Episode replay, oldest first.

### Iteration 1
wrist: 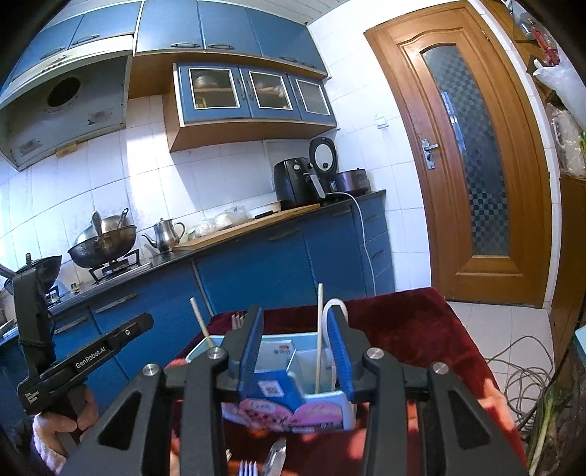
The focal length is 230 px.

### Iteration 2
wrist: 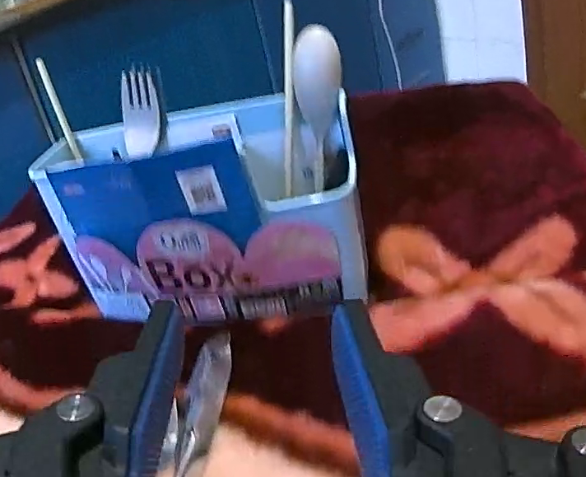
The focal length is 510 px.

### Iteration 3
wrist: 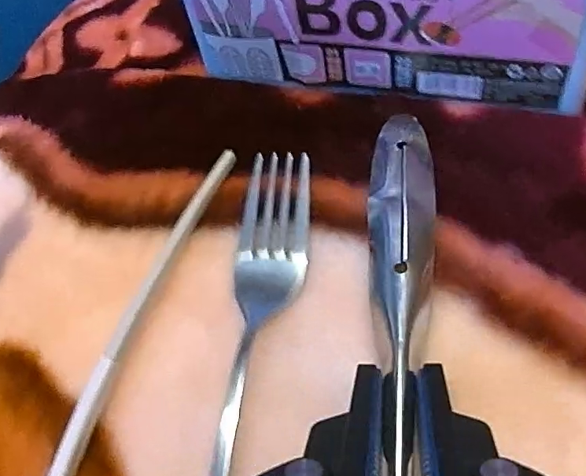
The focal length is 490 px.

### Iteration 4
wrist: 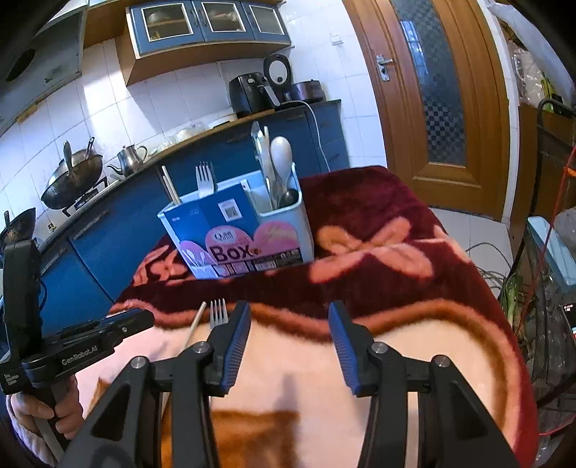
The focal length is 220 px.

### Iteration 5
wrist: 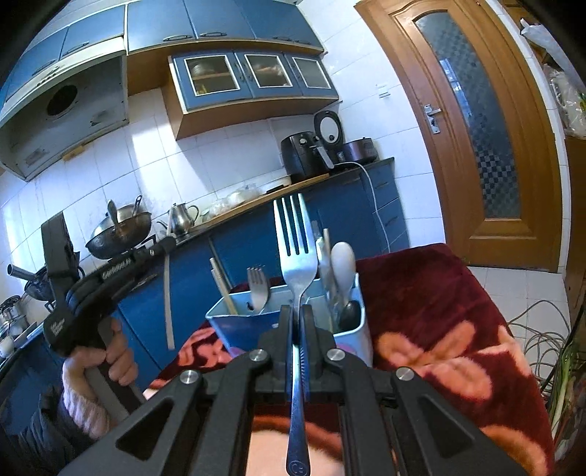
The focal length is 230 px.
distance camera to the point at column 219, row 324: 25.3 cm
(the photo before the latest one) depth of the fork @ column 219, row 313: 23.6 cm
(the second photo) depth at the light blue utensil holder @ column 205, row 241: 26.7 cm
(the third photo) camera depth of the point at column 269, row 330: 14.2 cm
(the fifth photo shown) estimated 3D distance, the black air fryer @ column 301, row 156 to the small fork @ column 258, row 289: 103.1 cm
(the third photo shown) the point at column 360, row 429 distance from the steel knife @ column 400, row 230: 6.0 cm
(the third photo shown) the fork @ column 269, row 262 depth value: 15.5 cm
